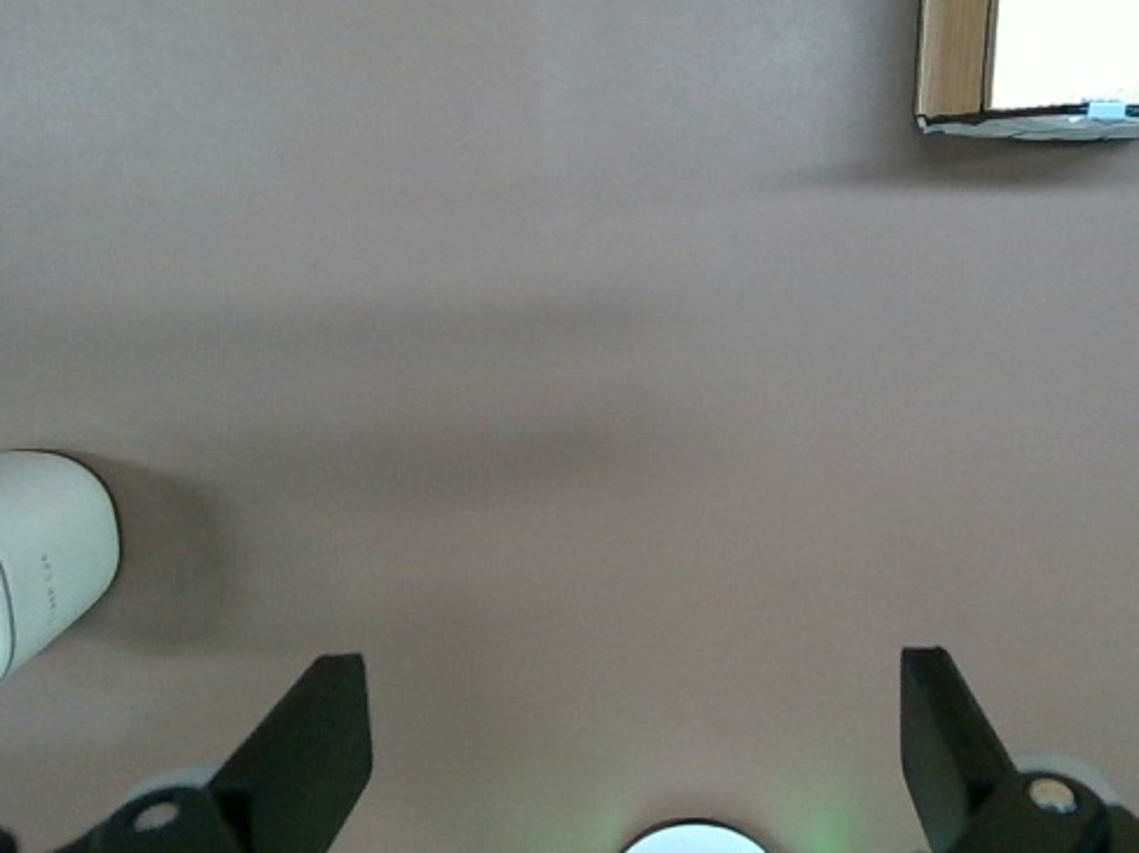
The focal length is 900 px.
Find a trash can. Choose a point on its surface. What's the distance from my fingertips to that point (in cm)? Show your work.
Where the fingertips would meet: at (644, 643), depth ≈ 15.5 cm
Trash can: at (24, 566), depth ≈ 55.4 cm
Forward = object depth − fingertip depth = 55.4 − 15.5 = 39.9 cm
Right of the fingertips ≈ -41.0 cm
Down from the fingertips ≈ 9.2 cm
Total distance = √(forward² + right² + down²) = √(39.9² + (-41.0)² + 9.2²) = 57.9 cm
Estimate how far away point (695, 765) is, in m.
0.702
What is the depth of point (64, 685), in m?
0.681
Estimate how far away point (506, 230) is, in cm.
61.9
